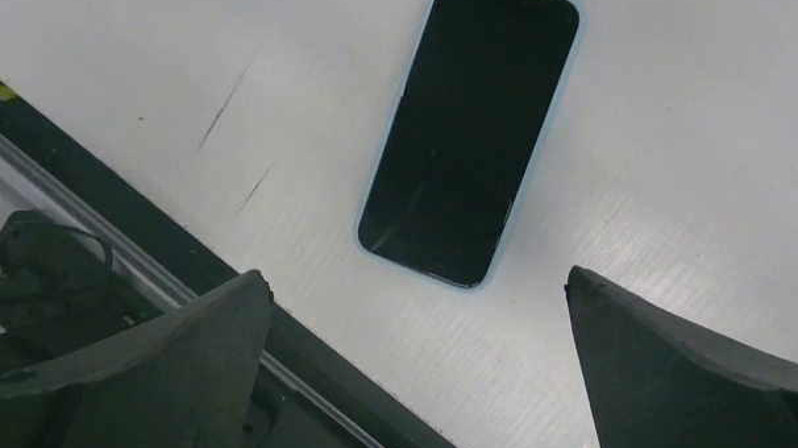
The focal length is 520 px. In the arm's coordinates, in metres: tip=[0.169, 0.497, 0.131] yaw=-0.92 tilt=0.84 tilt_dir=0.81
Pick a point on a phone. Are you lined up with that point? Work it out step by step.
Phone: at (495, 44)
Going straight down, the gripper lands at: (458, 241)
Error right in the image ≈ 0.018 m
Error up in the image ≈ 0.094 m
Image right, in the arm's axes = (cos(yaw), sin(yaw)) = (cos(-0.92), sin(-0.92)) = (0.606, -0.796)
Image up, in the arm's axes = (-sin(yaw), cos(yaw)) = (0.796, 0.606)
Move = error right × image right + error up × image up = 0.018 × (0.606, -0.796) + 0.094 × (0.796, 0.606) = (0.086, 0.043) m
New position = tip + move = (0.169, 0.497) + (0.086, 0.043) = (0.255, 0.540) m
Distance to move = √(0.086² + 0.043²) = 0.096 m
Lined up (within 0.02 m)? 0.096 ≥ 0.02, so no
